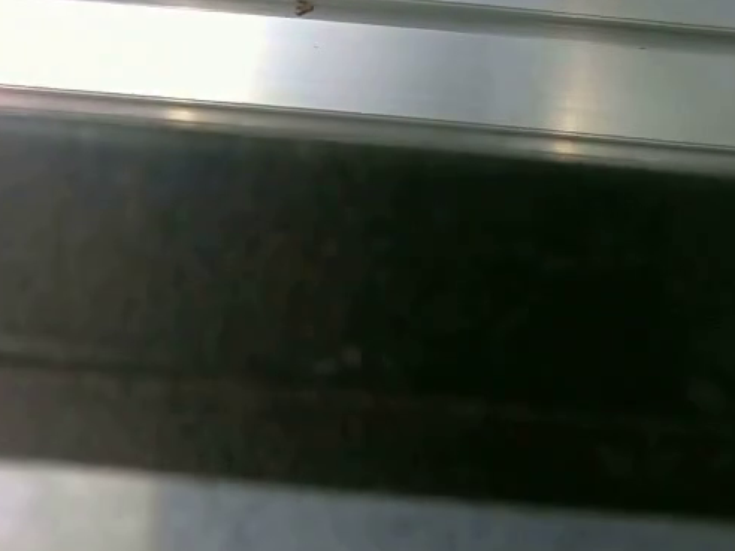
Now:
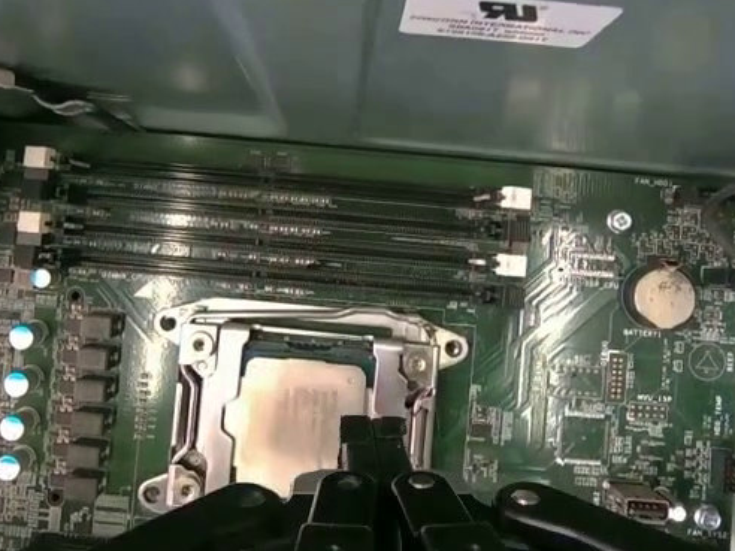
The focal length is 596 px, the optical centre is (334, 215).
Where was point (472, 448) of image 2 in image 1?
out of view
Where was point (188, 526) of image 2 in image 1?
on the gripper
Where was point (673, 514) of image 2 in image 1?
out of view
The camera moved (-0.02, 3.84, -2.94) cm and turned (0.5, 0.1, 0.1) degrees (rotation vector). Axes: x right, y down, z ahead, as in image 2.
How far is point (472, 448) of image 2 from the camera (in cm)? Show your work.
In image 1: out of view, so can't triangulate
Depth ≈ 19.3 cm
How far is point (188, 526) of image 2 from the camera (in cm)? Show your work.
In image 1: it moves with the camera, so can't triangulate
Depth ≈ 9.8 cm
